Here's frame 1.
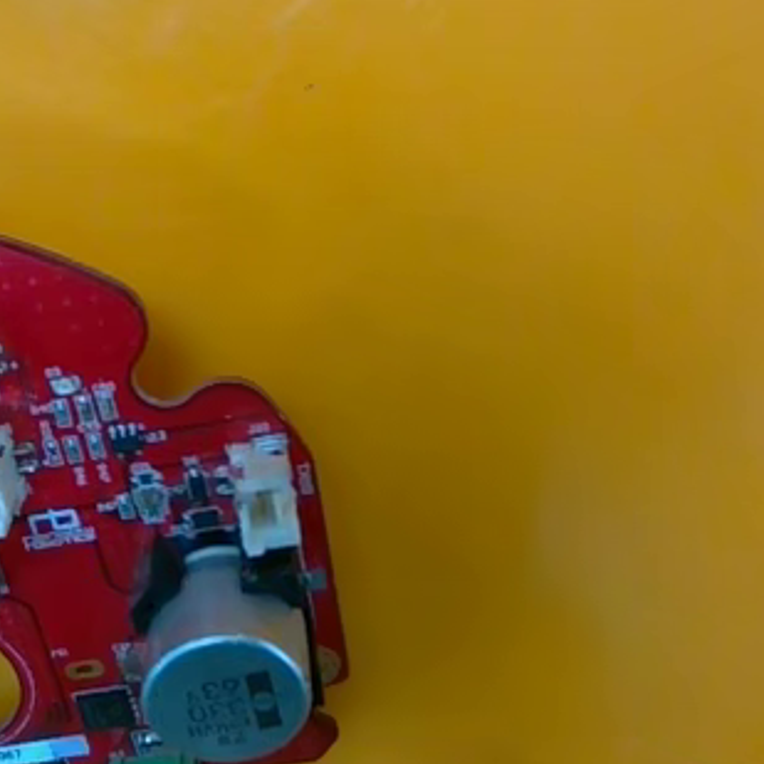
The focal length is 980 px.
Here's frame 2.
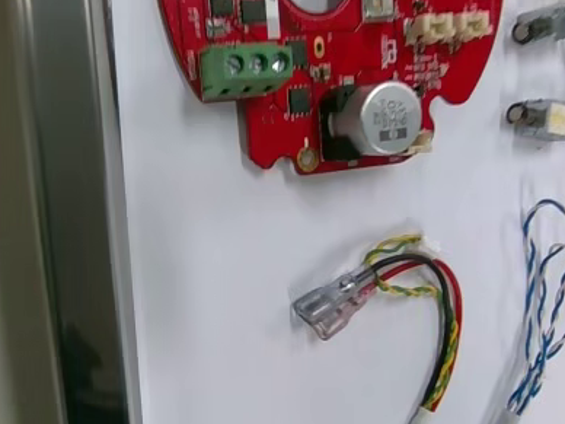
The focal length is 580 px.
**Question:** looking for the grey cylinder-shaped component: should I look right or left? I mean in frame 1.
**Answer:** Left

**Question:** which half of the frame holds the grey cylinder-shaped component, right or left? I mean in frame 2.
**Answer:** Right

